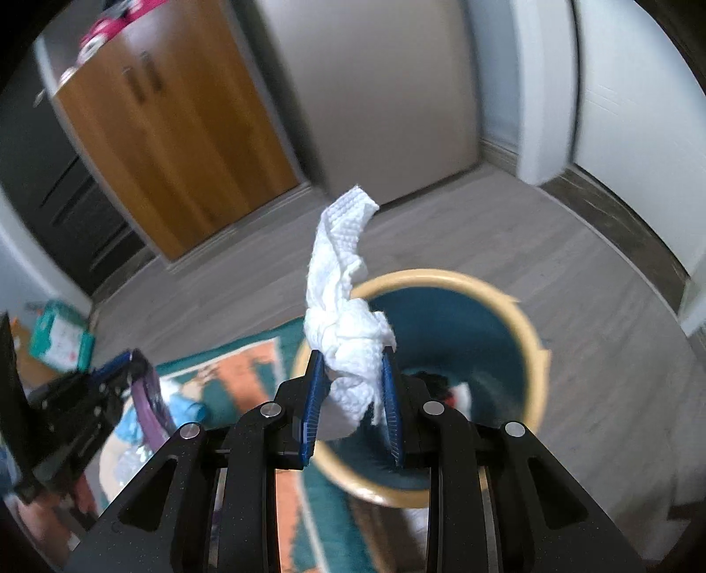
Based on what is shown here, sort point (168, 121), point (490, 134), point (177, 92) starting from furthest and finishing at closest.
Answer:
point (490, 134) > point (168, 121) > point (177, 92)

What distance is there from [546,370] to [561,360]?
1.093 ft

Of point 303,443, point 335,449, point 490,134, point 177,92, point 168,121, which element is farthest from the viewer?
point 490,134

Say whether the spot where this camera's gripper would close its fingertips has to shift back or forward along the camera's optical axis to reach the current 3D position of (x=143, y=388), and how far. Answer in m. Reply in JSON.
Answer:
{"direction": "forward", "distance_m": 0.025}

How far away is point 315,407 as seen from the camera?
0.090 metres

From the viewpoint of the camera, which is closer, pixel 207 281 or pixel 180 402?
pixel 180 402

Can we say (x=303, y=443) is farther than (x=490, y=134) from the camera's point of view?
No

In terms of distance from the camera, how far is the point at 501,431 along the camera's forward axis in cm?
6.4

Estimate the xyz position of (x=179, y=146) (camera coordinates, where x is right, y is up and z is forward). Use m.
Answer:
(-0.530, 0.442, 0.614)

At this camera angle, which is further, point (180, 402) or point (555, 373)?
point (555, 373)

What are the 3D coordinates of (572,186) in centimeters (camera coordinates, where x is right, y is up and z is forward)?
(80.2, 38.6, 70.1)

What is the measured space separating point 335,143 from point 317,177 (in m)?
0.217

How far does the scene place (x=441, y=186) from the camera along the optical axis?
83.8cm

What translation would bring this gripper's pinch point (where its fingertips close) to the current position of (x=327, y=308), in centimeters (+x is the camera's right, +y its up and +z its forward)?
(-1.4, 2.8, 0.9)

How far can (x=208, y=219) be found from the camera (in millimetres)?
832

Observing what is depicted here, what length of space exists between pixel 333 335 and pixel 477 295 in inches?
8.51

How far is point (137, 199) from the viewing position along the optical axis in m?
0.648

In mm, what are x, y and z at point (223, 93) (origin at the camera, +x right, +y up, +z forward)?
(-380, 580, 570)

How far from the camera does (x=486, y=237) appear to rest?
662 millimetres

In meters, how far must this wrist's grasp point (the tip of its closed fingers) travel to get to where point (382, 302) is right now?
0.206

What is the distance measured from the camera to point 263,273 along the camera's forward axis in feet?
2.623

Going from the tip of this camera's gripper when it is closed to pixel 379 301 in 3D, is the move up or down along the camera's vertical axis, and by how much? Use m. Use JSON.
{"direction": "up", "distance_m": 0.024}

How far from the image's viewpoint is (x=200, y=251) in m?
0.898

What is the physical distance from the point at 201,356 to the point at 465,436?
0.402 m

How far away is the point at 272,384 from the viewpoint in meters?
0.304

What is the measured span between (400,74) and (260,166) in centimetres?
52.5

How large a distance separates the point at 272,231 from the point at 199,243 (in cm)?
29.0
